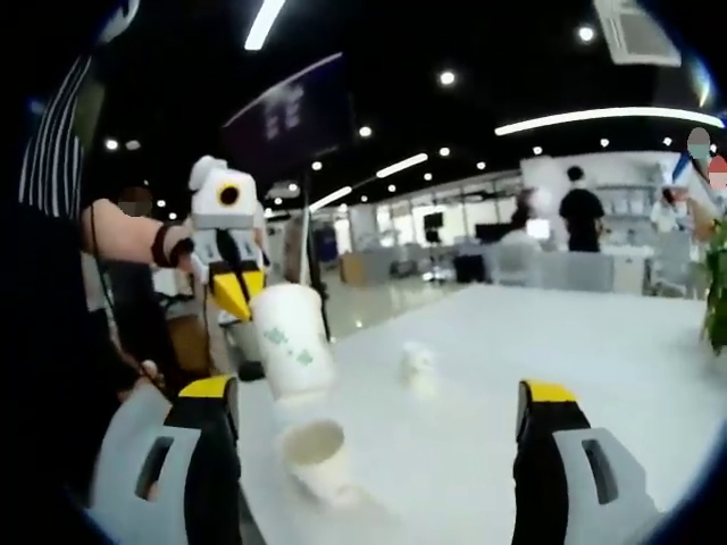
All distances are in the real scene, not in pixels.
Going straight from the spot at (x=500, y=253) to the spot at (x=562, y=274) covers 140.5 cm.
Going straight from the spot at (x=563, y=298) to the spot at (x=533, y=344) covers 46.1 cm.
Going straight from the spot at (x=400, y=416) to the spot at (x=485, y=298) covers 75.5 cm.
The distance between the lens and the spot at (x=563, y=298) is 75.3 cm.
Of the spot at (x=467, y=384) and the spot at (x=485, y=298), the shallower in depth is the spot at (x=467, y=384).
The distance from the camera to the spot at (x=562, y=274) is 86.7 cm.
